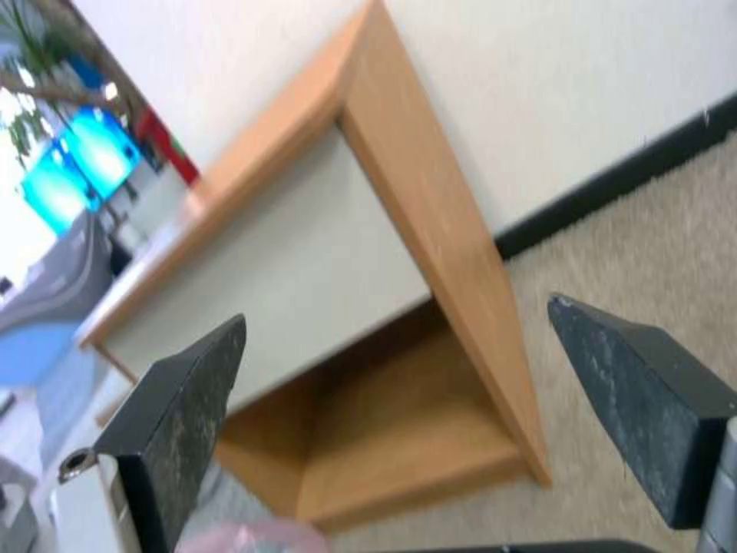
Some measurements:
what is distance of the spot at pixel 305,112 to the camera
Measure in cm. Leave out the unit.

27

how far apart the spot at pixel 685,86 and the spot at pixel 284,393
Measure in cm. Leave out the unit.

75

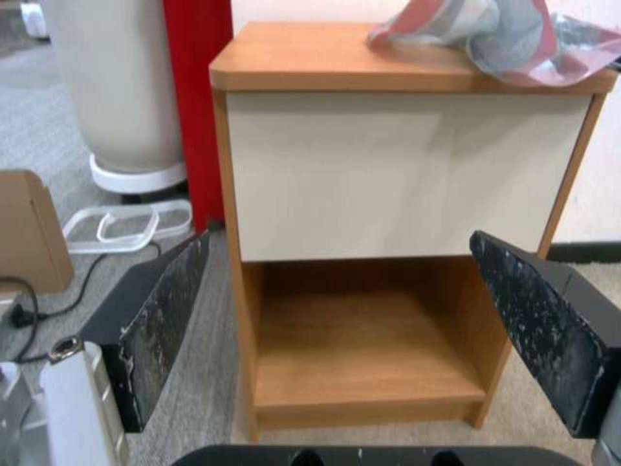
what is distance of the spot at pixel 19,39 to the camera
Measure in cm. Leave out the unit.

299

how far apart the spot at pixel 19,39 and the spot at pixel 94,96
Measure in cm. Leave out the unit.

329

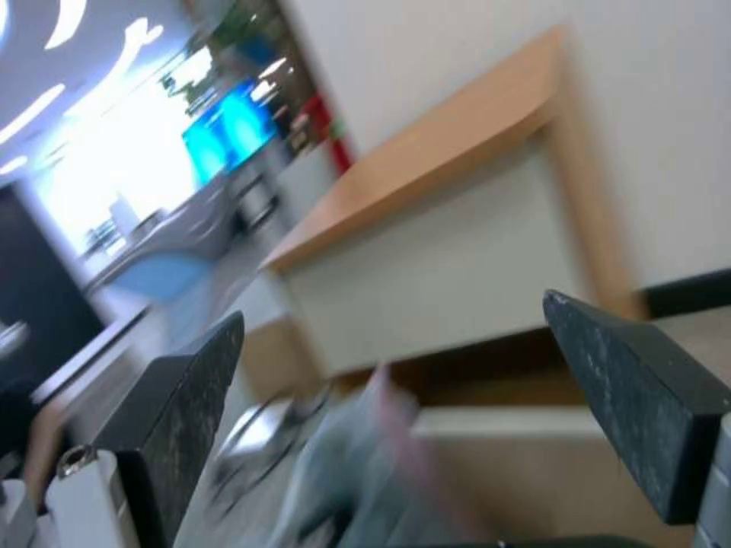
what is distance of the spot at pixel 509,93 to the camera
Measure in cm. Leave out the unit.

39

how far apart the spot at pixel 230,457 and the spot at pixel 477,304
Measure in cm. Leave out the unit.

98

